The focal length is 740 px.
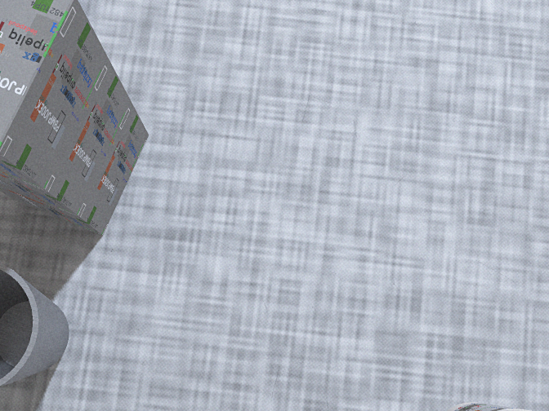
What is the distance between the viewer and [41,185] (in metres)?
0.368

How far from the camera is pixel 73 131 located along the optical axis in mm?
382

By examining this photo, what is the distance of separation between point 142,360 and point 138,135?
0.148 metres

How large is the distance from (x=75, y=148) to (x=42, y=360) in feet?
0.424

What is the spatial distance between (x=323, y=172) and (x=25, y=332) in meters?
0.224

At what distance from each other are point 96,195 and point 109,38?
0.137 m

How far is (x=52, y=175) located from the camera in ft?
1.237

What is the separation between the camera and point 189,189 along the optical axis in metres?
0.509

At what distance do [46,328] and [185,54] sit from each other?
0.729 ft

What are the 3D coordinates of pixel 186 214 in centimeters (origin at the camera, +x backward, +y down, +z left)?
(-50.5, 0.6, 6.0)

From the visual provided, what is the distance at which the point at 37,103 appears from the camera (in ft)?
1.080

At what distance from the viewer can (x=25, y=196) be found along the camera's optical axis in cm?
44.8

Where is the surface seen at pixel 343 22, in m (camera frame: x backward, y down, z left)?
(-0.536, -0.133, -0.050)

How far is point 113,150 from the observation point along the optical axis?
454 millimetres

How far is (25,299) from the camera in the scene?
48.4 cm

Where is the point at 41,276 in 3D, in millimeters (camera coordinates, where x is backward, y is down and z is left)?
(-495, 47, 155)

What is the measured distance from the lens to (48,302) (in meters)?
0.442
